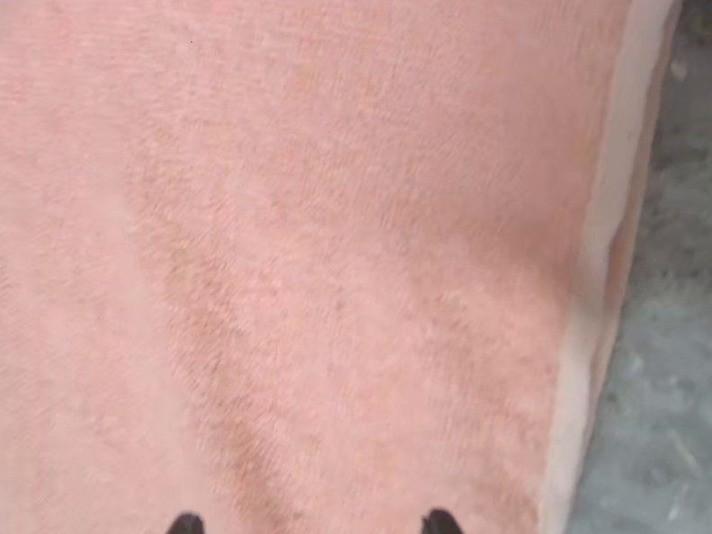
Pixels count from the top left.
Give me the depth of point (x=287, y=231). 17.8 centimeters
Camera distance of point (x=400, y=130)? 16.3 centimeters
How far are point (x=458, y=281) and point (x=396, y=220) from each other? 2.3 centimeters
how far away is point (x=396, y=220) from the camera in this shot 16.8 centimeters
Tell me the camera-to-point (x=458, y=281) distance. 16.5 centimeters
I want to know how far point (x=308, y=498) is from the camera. 18.3 centimeters
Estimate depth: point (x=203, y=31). 17.5 centimeters
